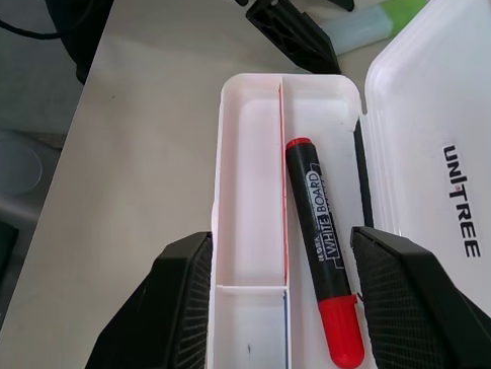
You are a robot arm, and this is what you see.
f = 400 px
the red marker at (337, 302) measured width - 17 millimeters
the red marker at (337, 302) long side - 122 millimeters
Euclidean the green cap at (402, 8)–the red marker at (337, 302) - 224 millimeters
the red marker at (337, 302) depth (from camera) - 195 millimeters
